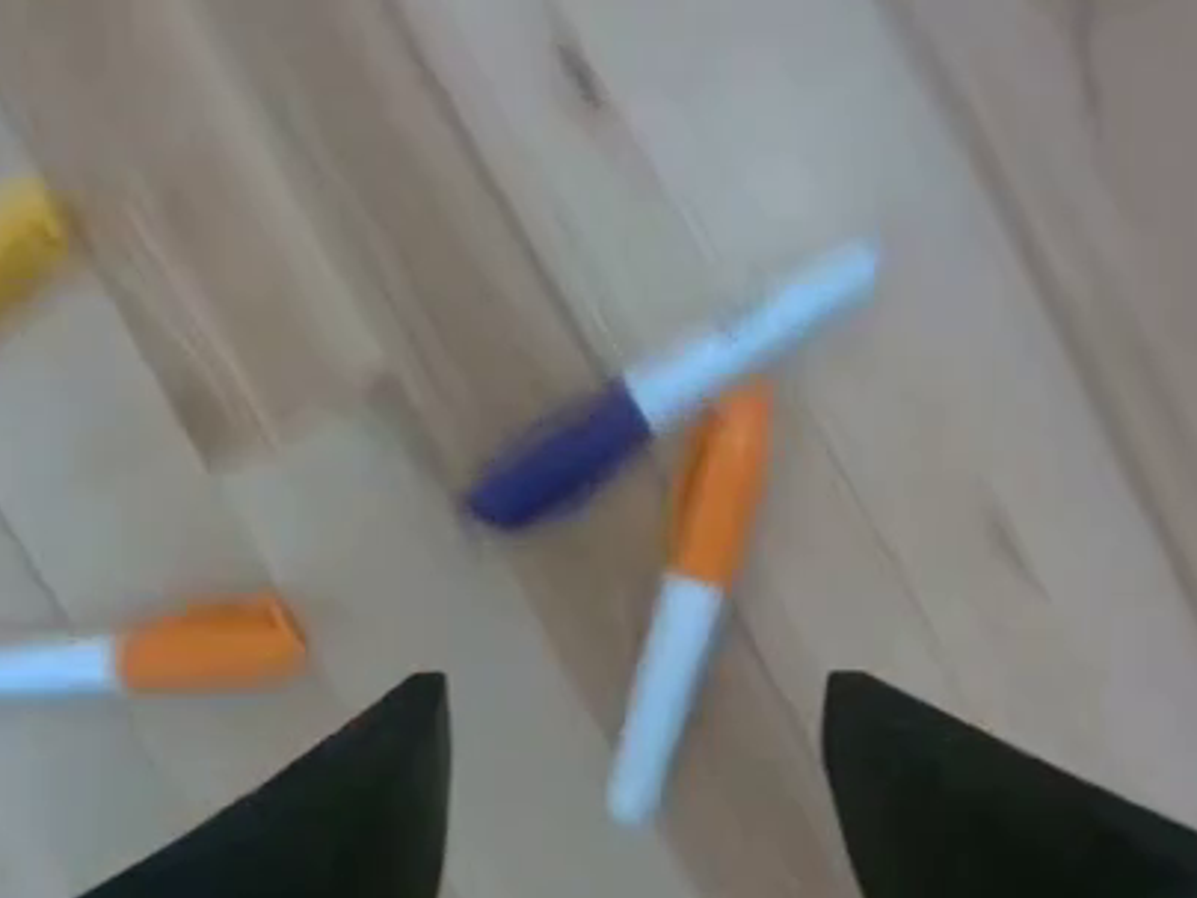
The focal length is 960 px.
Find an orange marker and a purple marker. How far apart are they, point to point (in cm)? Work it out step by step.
Orange marker: pixel (688, 594), depth ≈ 17.9 cm
Purple marker: pixel (602, 431), depth ≈ 17.8 cm
Offset in the image plane ≈ 3.4 cm
Depth offset = 17.9 − 17.8 = 0.1 cm
Total distance = √(offset in the image plane² + depth offset²) = √(3.4² + 0.1²) = 3.4 cm
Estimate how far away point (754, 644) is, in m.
0.188
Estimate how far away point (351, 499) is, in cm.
19.2
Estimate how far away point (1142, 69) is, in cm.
17.1
